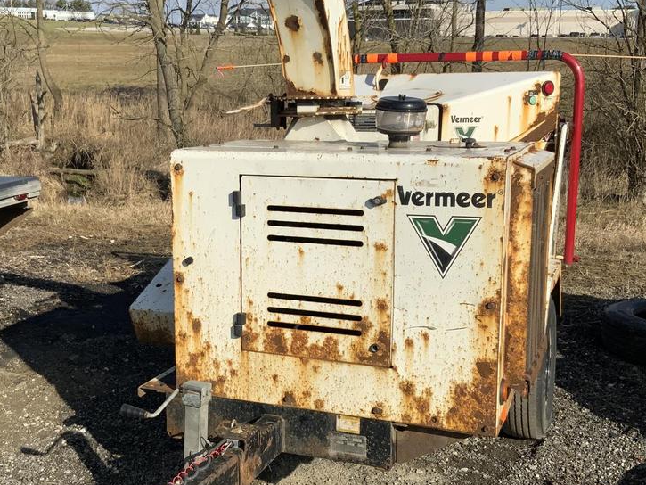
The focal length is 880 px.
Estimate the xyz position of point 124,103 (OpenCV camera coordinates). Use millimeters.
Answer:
(-4159, -2902, 18163)

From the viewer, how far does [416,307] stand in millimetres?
3420

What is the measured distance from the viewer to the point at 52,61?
3914 cm

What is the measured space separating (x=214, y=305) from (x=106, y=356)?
9.13 feet

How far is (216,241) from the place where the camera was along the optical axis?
3.62 m

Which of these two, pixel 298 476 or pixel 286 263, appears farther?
pixel 298 476

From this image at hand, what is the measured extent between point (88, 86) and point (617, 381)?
2371 centimetres

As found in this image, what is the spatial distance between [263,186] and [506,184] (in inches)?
37.2

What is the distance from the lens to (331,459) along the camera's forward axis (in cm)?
365

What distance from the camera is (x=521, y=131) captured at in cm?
539

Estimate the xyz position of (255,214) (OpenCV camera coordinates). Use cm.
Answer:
(-28, -11, 355)

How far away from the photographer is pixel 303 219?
3.49 meters

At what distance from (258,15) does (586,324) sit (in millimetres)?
9283

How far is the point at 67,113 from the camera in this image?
52.8 ft

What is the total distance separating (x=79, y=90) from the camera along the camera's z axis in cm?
2447

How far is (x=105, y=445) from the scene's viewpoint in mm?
4756

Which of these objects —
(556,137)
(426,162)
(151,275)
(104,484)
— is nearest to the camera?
(426,162)

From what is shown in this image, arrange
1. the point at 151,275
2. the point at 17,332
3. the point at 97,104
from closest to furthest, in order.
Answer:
1. the point at 17,332
2. the point at 151,275
3. the point at 97,104

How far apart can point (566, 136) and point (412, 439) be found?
2880mm

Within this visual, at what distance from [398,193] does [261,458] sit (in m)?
1.18

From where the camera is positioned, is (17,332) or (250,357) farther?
(17,332)

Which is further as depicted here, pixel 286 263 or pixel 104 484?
pixel 104 484

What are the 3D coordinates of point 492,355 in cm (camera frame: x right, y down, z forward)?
(63, 43, 336)
